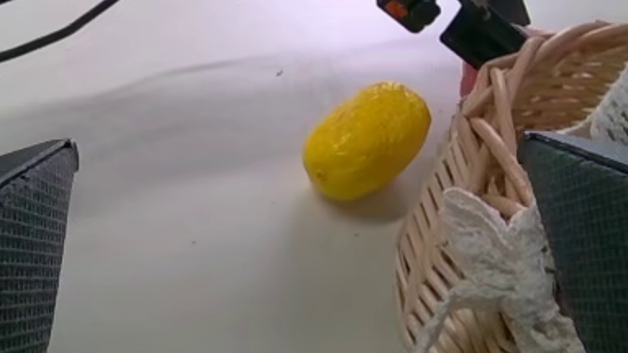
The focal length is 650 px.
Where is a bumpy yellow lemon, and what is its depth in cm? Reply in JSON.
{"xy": [364, 145], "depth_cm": 29.6}
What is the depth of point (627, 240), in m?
0.074
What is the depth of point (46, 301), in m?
0.084
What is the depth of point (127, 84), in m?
0.371
